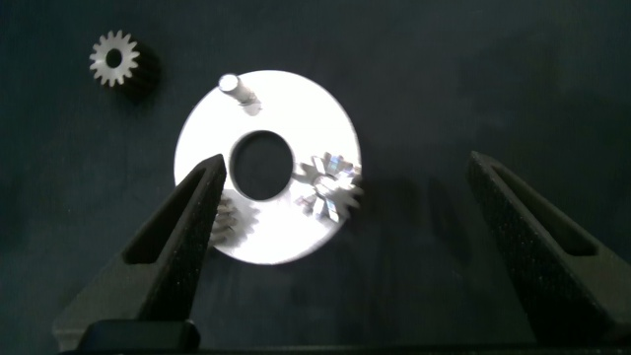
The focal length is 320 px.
What distance is the loose gear at [116, 59] from the camera at (cm)?
About 24.9 centimeters
Give the 3D distance separating the disc at [307, 108] and the surface at [498, 245]. Answer in cm.
About 15.3 centimeters
what is distance between the loose gear at [116, 59] and the bare pin at [230, 84]
Answer in cm.
About 11.4 centimeters
Roughly how far is the surface at [606, 305] from the surface at [95, 238] in the actual scene (cm)?
About 31.6 centimeters
Is it the bare pin at [230, 84] or the surface at [105, 135] that's farther from the camera?
The surface at [105, 135]
